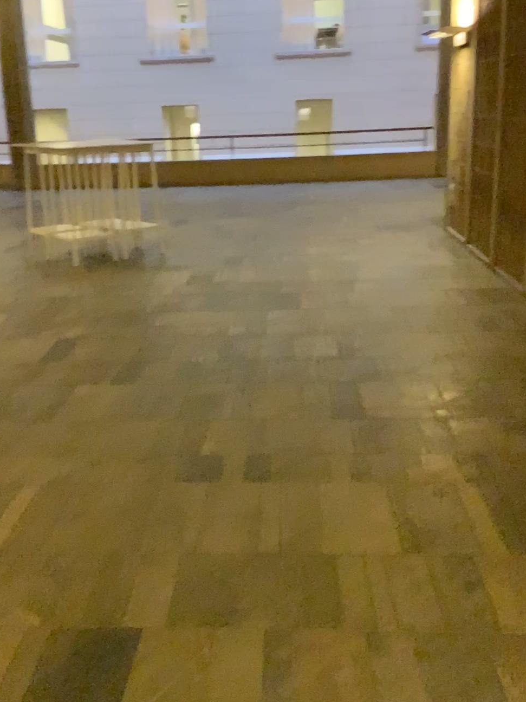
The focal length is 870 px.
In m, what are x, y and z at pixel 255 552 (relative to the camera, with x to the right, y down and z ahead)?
(-0.03, 0.72, 3.12)

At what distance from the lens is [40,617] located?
272 centimetres

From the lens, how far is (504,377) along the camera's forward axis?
4.89m

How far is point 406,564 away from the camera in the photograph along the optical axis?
9.90 ft

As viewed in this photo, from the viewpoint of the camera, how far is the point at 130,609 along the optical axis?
2.77 meters

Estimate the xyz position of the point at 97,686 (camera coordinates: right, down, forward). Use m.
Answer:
(-0.46, 0.93, 2.40)

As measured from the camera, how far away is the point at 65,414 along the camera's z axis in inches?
178

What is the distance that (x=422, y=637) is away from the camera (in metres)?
2.60

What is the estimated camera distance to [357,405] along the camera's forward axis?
15.0 ft

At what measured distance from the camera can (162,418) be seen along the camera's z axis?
175 inches

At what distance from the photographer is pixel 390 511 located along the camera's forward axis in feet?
11.2

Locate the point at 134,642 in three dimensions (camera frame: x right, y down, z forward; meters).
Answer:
(-0.39, 0.88, 2.60)
